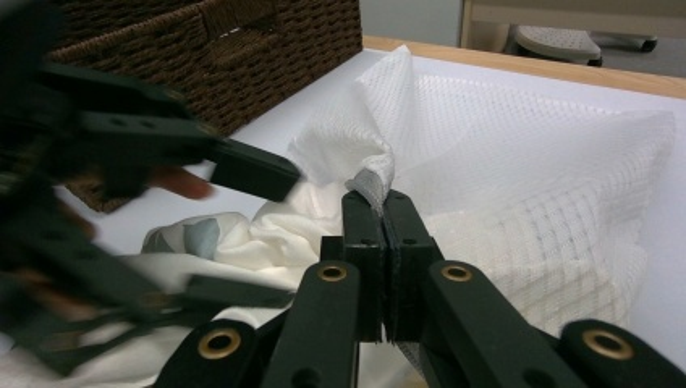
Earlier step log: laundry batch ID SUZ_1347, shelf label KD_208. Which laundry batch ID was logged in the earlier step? SUZ_1347
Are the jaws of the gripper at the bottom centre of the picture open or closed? Closed, pinching white mesh
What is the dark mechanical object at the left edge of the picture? Another black gripper
Camera-to-spot at (277, 235) range (centimetres)? Just the number. 14.6
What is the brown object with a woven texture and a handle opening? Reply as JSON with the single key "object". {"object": "wicker basket"}
